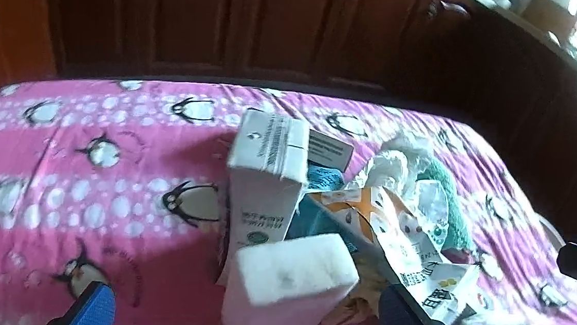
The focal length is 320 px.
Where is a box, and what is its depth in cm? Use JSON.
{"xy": [266, 164], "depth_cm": 13.6}
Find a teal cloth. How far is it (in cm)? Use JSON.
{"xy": [458, 238], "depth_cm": 24.7}
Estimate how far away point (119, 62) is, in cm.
113.9
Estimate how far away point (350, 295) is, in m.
0.193
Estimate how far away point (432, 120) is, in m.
0.439
